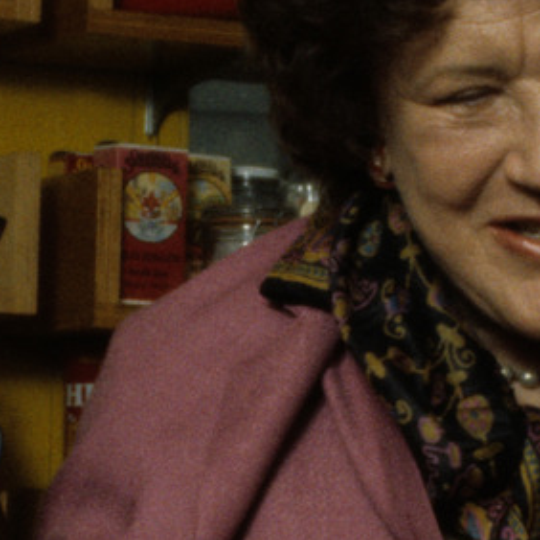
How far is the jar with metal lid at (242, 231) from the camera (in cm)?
232.2
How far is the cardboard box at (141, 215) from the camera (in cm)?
223.0
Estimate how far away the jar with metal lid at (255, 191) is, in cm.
243.8
